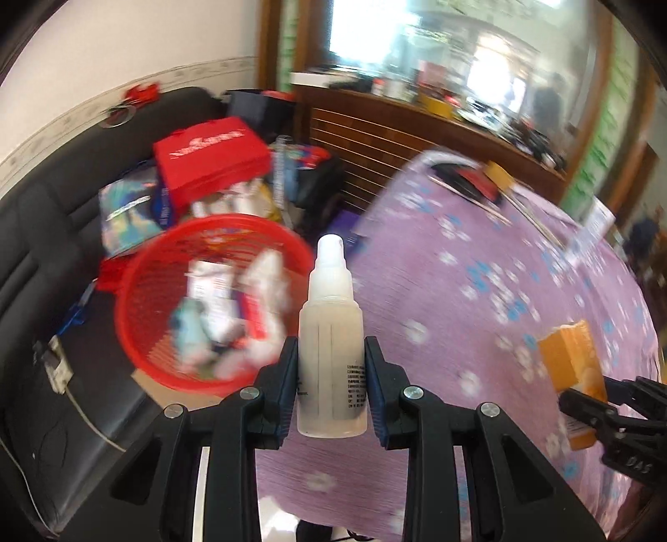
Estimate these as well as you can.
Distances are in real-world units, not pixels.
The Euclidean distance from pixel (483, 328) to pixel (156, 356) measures 0.353 m.
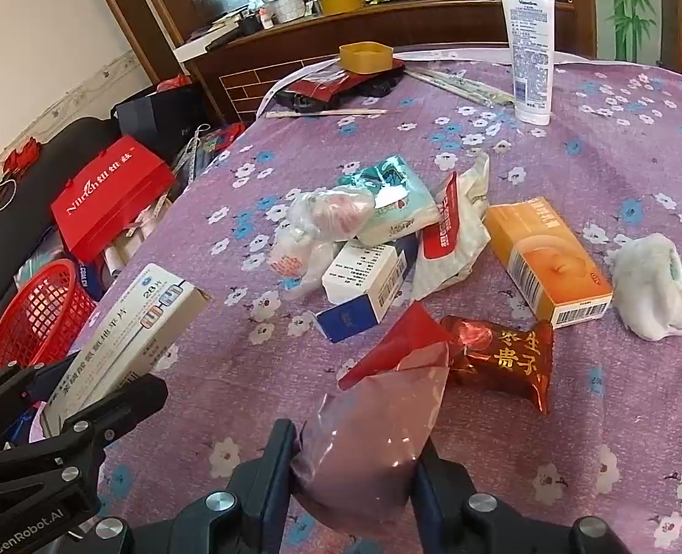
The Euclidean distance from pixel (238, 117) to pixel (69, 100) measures 0.794 m.
